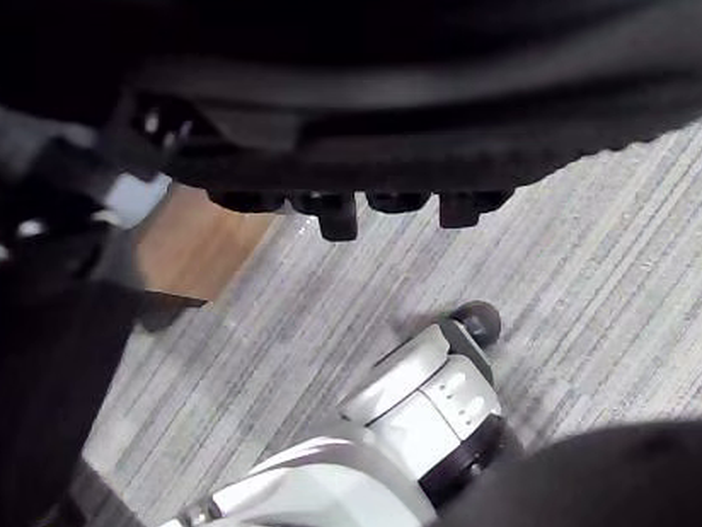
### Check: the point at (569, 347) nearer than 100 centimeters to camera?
yes

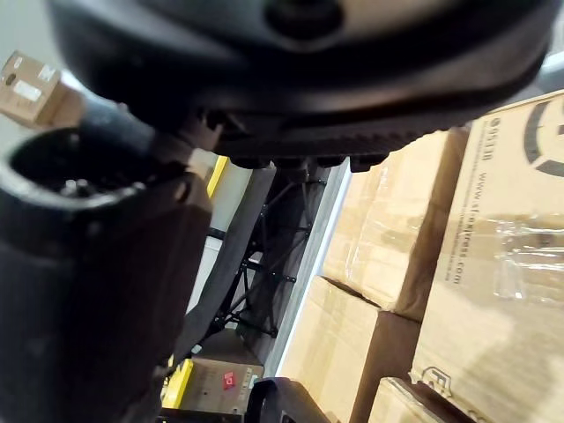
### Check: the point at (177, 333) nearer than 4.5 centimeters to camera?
no

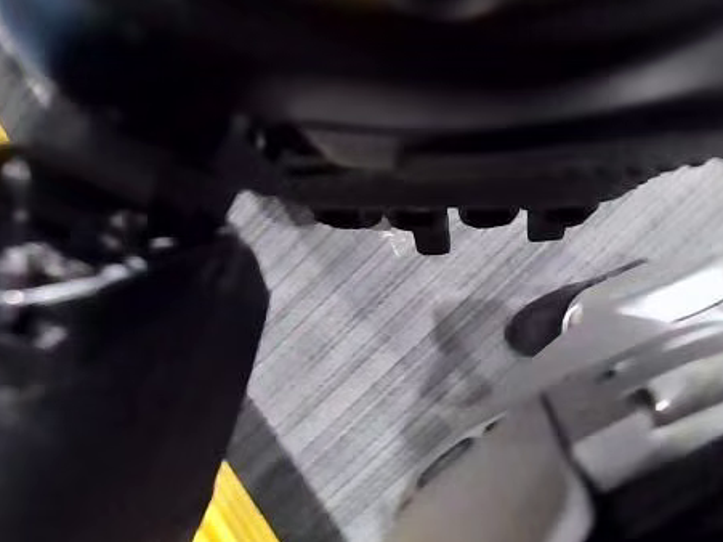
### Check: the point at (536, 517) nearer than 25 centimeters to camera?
yes

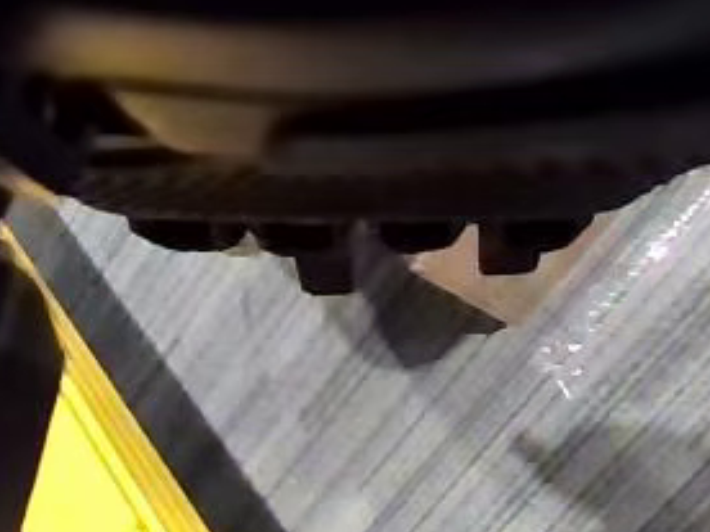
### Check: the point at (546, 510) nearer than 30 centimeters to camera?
no

